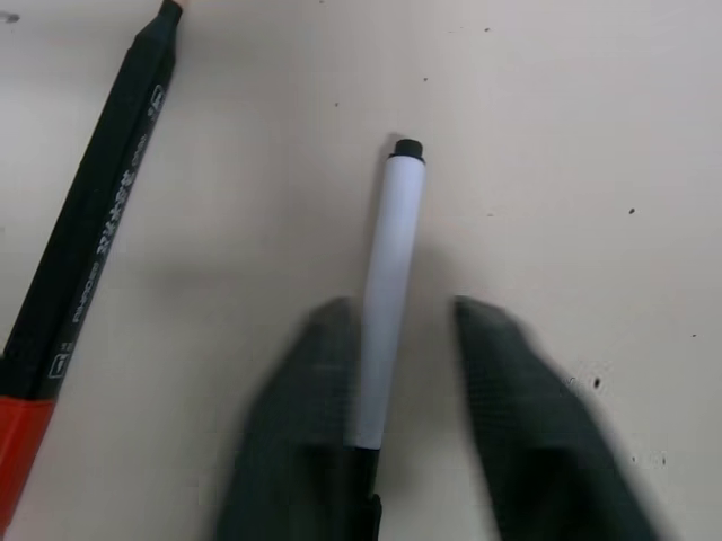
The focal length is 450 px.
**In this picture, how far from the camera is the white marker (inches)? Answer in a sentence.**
Seen from the camera, the white marker lies at a depth of 4.1in.

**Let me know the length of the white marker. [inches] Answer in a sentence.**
At full length, the white marker measures close to 2.8in.

